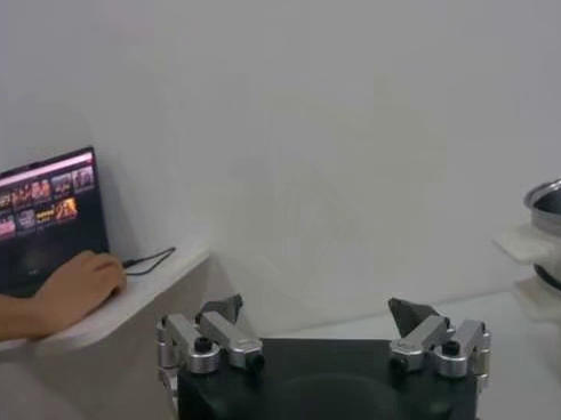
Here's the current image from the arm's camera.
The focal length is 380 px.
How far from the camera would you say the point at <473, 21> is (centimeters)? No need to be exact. 58 cm
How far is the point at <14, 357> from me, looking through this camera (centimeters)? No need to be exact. 45 cm
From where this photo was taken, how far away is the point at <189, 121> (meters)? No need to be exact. 0.72 m
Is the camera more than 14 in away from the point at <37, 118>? Yep
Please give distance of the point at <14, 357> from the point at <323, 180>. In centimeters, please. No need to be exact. 50 cm
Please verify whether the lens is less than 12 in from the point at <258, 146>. Nope
